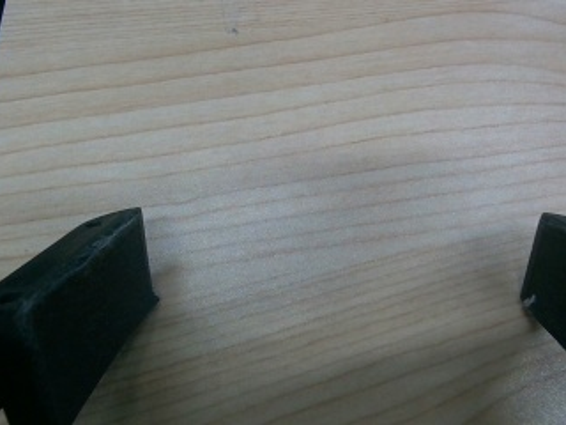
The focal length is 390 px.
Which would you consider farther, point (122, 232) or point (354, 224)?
point (354, 224)

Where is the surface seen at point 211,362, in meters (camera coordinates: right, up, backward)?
(-0.022, -0.046, -0.118)

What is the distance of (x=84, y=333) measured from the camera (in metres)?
0.071

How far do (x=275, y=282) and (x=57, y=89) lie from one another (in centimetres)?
11.7

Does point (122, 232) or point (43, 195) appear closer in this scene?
point (122, 232)

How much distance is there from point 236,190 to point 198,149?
22 mm

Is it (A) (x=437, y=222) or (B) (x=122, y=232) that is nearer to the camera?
(B) (x=122, y=232)

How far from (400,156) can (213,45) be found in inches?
3.67

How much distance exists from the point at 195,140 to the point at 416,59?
0.101 meters

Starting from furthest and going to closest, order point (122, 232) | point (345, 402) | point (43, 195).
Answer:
point (43, 195)
point (345, 402)
point (122, 232)

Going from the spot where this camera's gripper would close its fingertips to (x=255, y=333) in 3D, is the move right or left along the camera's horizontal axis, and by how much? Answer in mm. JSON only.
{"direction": "left", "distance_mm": 23}

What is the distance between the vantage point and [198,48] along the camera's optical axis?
0.166 m

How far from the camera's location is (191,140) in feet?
0.485

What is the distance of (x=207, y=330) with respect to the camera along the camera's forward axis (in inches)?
4.78

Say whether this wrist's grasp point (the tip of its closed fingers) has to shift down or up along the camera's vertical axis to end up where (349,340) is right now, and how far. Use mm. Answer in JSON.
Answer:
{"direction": "down", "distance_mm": 33}

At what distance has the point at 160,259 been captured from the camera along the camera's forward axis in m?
0.130

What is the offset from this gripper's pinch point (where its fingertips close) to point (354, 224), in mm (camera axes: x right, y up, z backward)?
(10, 3, -22)

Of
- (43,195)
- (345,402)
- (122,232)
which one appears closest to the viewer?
(122,232)

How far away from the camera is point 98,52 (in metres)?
0.165

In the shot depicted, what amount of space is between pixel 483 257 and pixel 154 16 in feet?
0.554

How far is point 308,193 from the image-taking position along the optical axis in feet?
0.457

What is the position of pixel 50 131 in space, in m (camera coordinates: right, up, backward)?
(-0.088, 0.031, -0.149)

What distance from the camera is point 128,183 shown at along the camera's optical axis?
14.1cm

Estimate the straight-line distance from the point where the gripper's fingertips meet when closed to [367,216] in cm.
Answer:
2.8

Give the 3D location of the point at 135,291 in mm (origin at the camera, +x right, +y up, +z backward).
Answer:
(-33, -18, -87)

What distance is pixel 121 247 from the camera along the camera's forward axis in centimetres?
8.1
